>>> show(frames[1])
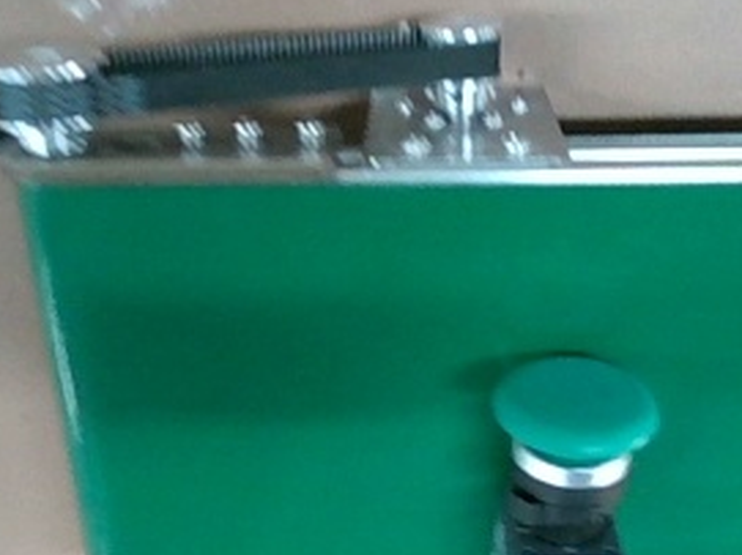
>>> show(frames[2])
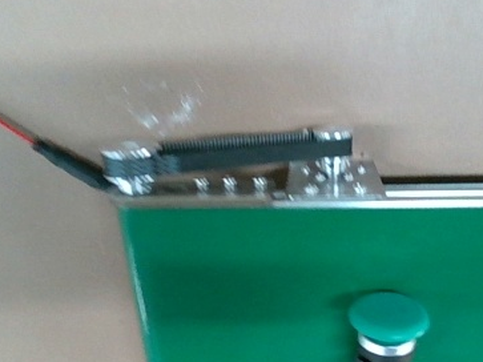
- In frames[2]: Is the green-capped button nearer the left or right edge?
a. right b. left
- a
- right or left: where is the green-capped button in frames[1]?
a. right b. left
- a
